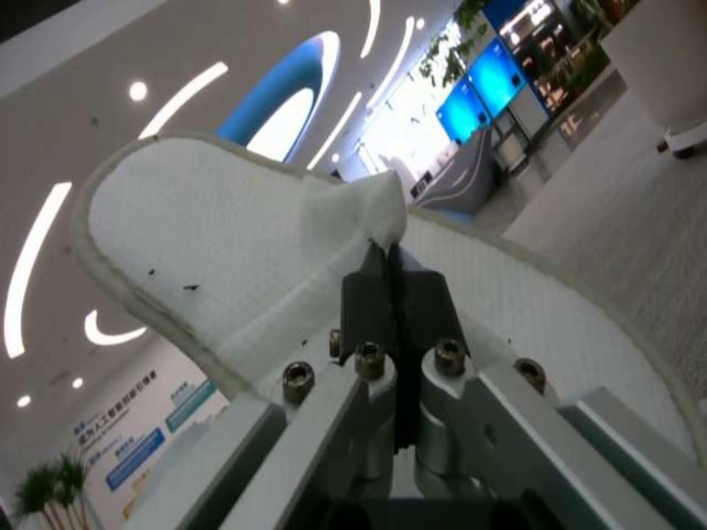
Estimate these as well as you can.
Estimate the extra distance from the camera to the spot at (631, 200) compared with the spot at (667, 210). Answer in m. Number only. 0.28
Compared with the spot at (164, 218), is the spot at (603, 252) closer to the camera? Write 1 for yes and 0 for no. 0
Tell me the distance from the viewpoint to the spot at (132, 250). Answer in m. Number only. 0.14
Please determine how far apart the spot at (630, 45) and the spot at (164, 218) are. Answer in m. Number only. 1.72
Find the depth of the spot at (630, 45). Answer in m. Number only. 1.33
How far off is the spot at (686, 207) from whoever took this picture? Answer in m. Number only. 1.17
